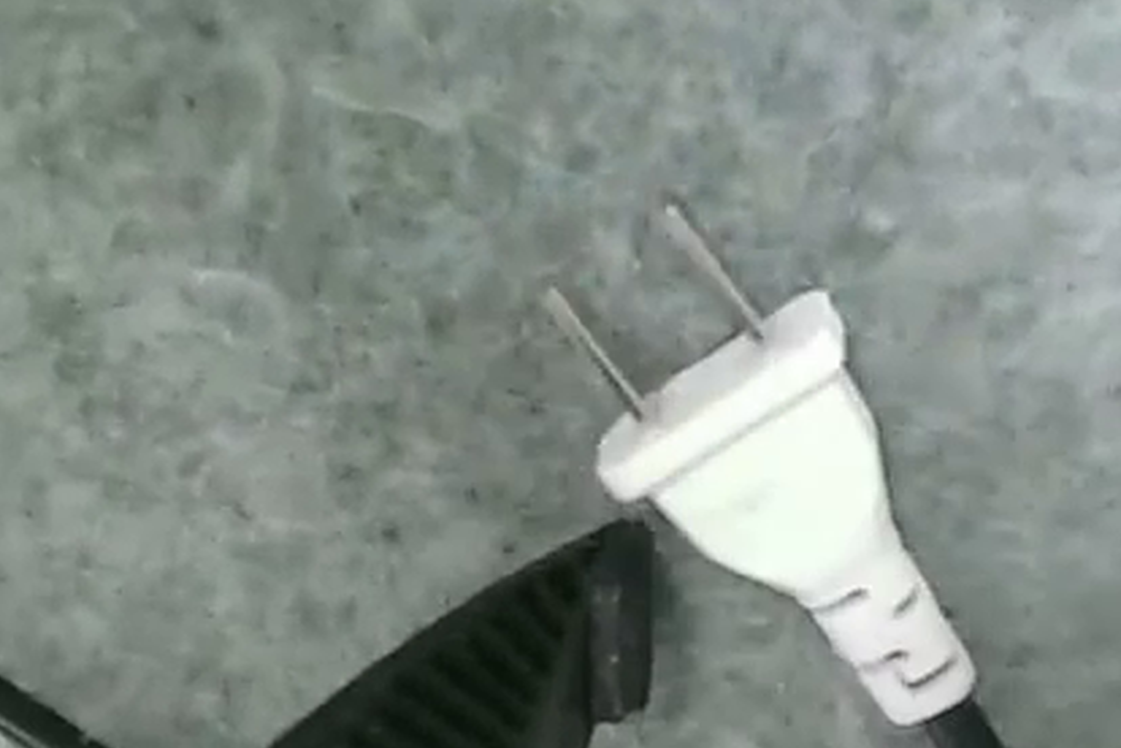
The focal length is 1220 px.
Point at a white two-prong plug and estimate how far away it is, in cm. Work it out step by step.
Position in the image: (751, 448)
Edge pixels: (666, 513), (876, 434)
Apparent size = sqrt((876 - 666)**2 + (513 - 434)**2) = 224 px
Real size ~ 2.1 cm
Distance from the camera = focal length * real size / apparent size = 1220 * 2.1 / 224 = 11.4 cm
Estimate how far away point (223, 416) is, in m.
0.123
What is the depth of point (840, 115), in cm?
10.7
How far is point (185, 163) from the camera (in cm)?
11.6
